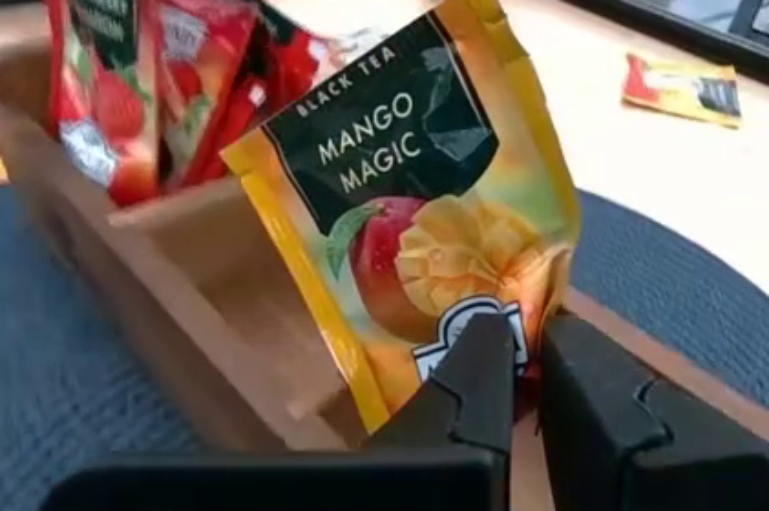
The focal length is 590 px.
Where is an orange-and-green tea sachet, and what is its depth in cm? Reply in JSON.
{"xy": [400, 170], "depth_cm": 10.6}
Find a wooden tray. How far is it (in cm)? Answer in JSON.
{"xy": [170, 272], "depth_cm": 14.1}
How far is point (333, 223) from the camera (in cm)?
11.1
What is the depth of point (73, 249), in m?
0.18
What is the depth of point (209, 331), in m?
0.13
